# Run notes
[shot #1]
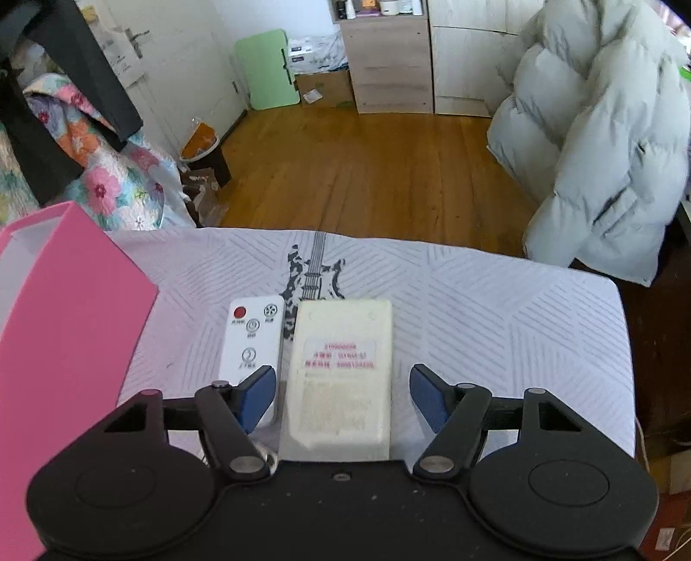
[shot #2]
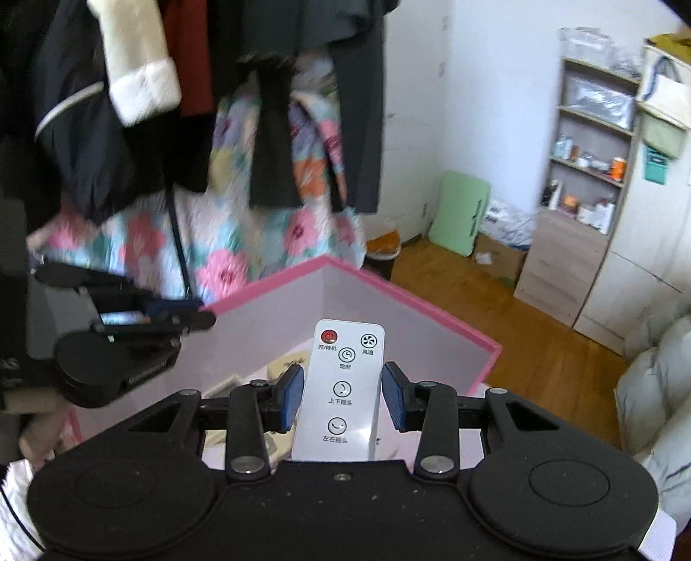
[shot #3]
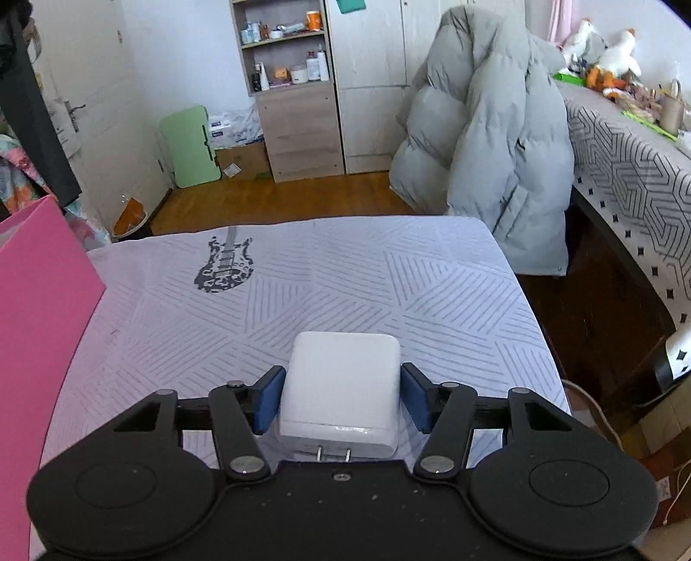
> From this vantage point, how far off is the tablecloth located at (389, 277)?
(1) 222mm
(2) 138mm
(1)
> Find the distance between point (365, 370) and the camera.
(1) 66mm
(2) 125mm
(2)
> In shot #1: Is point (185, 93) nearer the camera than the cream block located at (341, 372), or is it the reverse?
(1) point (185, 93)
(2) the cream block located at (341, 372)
(2)
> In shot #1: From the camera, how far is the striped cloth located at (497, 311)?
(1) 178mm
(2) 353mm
(1)
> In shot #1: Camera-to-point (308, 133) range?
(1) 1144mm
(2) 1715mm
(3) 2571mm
(2)
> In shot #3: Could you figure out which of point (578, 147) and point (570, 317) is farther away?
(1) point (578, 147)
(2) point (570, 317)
(2)
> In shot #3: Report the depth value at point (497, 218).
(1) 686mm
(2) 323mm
(1)
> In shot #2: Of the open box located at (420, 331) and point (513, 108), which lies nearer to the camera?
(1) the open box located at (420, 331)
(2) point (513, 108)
(1)
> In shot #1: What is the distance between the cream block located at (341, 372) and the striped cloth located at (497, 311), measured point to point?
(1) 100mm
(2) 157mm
(1)
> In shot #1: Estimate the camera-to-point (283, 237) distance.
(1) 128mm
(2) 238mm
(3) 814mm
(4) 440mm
(2)
